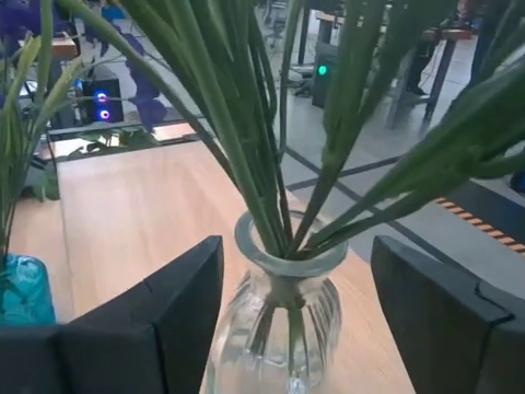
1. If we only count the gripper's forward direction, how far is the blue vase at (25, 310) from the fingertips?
16.4 centimeters forward.
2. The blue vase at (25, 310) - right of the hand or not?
No
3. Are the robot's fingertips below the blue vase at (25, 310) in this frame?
No.
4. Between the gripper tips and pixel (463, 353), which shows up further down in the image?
Pixel (463, 353).
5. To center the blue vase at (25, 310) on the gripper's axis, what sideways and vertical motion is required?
22.9 centimeters left, then 15.5 centimeters down.
